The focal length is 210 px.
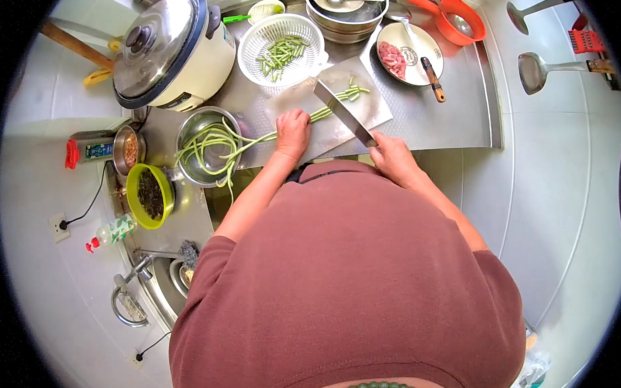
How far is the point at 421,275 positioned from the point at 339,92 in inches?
18.36

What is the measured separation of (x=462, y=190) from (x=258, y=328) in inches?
35.98

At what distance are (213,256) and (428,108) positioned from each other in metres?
0.630

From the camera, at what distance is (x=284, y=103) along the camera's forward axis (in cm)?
50.0

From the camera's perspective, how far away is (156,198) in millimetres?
550

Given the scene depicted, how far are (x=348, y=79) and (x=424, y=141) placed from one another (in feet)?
0.887

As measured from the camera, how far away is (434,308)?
13.7 cm

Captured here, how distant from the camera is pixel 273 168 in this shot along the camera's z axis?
0.423 metres

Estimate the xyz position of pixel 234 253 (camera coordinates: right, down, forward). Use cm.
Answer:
(-8.9, 7.0, 22.8)

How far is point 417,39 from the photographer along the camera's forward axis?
38.9 centimetres

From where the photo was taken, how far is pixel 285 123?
439 millimetres

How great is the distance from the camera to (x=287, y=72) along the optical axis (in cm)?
48.2

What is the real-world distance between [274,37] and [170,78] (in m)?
0.326

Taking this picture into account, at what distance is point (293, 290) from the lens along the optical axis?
0.171m

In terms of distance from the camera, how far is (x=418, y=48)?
39.9 centimetres

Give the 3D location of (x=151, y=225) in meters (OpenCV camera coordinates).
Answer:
(-0.525, 0.105, 0.540)

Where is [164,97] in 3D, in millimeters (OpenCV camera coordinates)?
(-334, -215, 350)
